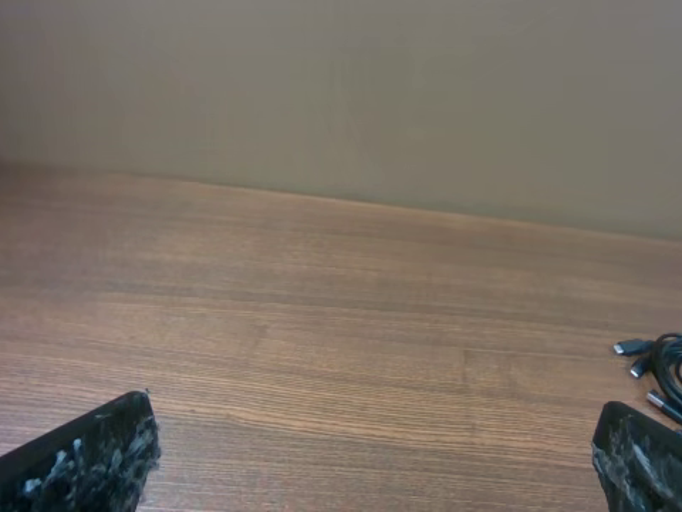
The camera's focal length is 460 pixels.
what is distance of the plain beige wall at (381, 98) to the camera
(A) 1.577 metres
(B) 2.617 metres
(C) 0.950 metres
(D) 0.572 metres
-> D
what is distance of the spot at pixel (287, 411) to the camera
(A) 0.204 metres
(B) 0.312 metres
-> B
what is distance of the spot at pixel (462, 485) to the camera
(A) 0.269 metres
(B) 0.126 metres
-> A
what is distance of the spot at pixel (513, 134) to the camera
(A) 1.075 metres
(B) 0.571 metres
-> B
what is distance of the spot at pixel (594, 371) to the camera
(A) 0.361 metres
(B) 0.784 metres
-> A
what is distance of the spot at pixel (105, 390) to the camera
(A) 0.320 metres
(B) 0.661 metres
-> A
